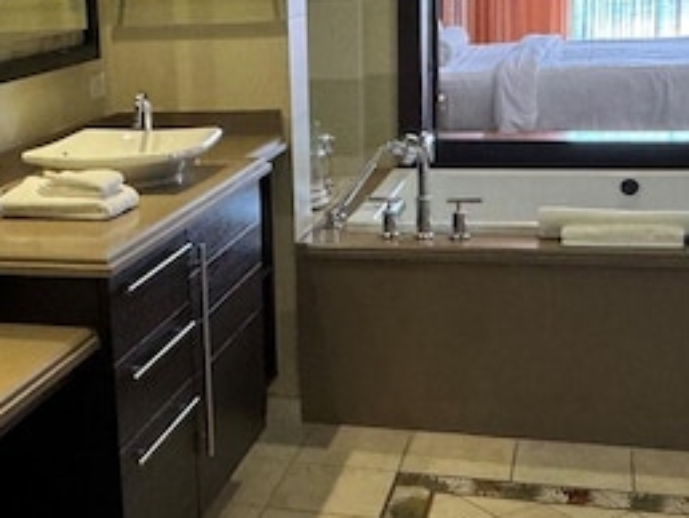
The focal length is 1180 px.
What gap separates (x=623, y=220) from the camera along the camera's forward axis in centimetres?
340

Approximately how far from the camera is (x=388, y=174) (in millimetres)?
4438

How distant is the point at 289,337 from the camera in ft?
11.6

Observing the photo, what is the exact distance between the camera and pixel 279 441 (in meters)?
3.47

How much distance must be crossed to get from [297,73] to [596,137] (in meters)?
1.66

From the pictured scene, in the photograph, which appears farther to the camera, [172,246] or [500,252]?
[500,252]

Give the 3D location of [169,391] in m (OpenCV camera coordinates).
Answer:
(-0.37, 0.28, 2.48)

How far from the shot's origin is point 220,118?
338cm

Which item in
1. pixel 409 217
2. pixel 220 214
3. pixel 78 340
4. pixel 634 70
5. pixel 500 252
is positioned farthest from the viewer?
pixel 634 70

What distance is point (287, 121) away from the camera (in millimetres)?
3372

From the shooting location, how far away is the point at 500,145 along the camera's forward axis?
469cm

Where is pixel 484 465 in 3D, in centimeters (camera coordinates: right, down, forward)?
(37, 56, 333)

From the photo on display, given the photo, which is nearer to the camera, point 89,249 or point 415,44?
point 89,249

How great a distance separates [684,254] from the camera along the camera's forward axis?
3.28m

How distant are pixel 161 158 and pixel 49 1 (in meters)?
0.68

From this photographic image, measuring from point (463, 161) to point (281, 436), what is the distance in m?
1.64

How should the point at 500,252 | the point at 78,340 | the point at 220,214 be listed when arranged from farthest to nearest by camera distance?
the point at 500,252 → the point at 220,214 → the point at 78,340

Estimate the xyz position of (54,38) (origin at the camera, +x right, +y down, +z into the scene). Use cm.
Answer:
(-76, -58, 304)

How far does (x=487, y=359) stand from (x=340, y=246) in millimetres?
520

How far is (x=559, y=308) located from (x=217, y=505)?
1.09 meters

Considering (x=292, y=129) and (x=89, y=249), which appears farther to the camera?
(x=292, y=129)

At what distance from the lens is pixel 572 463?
11.0ft

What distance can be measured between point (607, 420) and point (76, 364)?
1830 mm
